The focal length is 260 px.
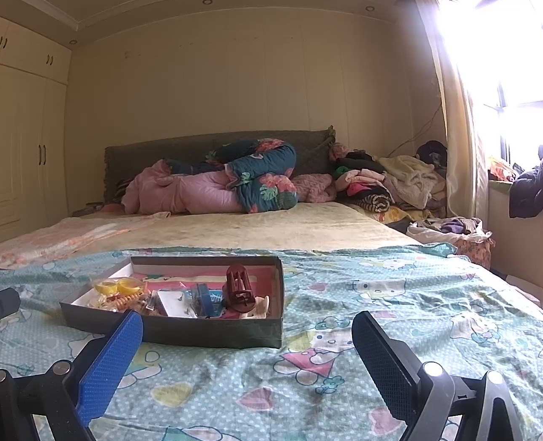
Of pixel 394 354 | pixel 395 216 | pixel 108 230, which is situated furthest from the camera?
pixel 395 216

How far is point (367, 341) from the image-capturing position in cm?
8.9

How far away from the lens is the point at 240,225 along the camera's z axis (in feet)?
3.294

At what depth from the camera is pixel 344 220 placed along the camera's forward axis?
42.54 inches

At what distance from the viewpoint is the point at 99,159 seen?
2300mm

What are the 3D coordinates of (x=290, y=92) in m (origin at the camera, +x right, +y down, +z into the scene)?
(0.201, -1.238, 2.298)

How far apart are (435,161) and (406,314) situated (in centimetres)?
202.4

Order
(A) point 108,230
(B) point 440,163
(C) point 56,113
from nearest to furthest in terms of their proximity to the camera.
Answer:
(A) point 108,230
(B) point 440,163
(C) point 56,113

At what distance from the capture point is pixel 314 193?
1779 millimetres

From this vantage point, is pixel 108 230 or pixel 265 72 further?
pixel 265 72

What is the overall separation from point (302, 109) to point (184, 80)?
3.939ft

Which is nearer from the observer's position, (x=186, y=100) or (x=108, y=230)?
(x=108, y=230)

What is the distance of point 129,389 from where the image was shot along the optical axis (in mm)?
175

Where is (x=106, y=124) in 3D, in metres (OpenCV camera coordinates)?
(-1.734, -1.084, 2.250)

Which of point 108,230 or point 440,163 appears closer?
point 108,230

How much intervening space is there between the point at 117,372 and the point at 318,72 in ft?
9.013

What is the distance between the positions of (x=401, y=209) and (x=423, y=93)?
127.0 cm

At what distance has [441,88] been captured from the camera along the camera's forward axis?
1535 mm

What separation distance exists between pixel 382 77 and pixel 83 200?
3.519 m

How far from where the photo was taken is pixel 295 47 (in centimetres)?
222.6

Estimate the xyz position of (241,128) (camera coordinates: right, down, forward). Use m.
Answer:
(-0.268, -0.870, 2.333)

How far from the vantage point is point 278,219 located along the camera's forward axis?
3.841 ft

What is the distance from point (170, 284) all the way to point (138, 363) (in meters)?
0.222
